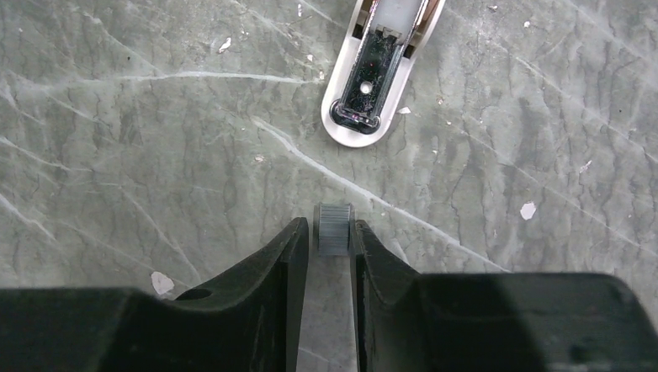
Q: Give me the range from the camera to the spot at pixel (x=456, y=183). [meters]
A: I'd estimate 0.151 meters.
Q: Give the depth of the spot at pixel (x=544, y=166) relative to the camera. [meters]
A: Close to 0.149 meters.
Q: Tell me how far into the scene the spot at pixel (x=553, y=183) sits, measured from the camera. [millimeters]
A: Depth: 150 millimeters.
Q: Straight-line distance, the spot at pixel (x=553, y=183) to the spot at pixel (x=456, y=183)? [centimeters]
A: Looks like 4.2 centimeters.
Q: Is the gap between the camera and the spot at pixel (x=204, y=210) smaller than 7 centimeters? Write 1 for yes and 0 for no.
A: 0
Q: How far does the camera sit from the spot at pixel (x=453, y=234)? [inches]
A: Approximately 6.1 inches.
